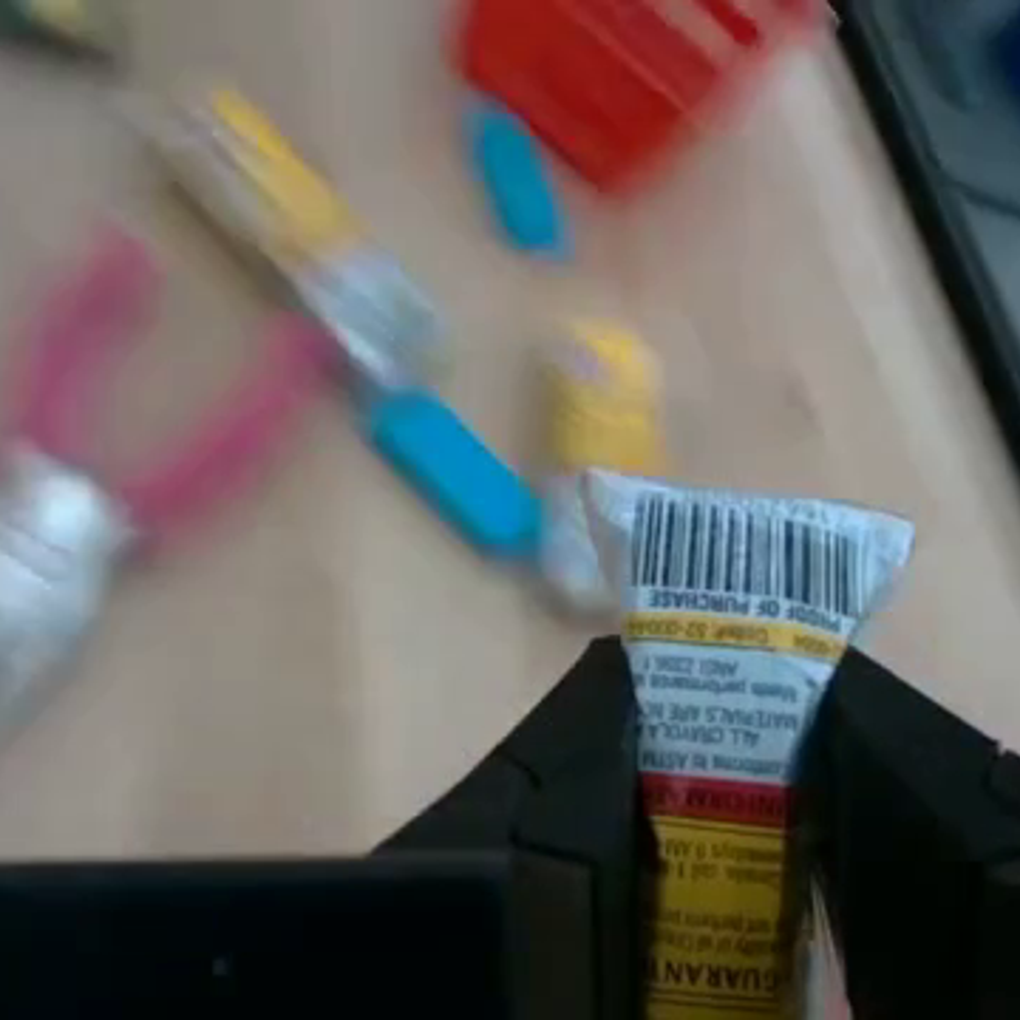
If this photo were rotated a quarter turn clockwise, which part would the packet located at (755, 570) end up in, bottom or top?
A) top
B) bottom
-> B)
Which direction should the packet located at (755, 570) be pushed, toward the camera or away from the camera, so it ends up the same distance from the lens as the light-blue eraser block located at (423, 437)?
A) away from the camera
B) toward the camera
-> A)
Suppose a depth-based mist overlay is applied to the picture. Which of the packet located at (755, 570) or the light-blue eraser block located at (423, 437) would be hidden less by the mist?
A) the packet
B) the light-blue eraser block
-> A)
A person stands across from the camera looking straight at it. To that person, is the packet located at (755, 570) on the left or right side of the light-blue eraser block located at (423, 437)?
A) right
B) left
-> B)
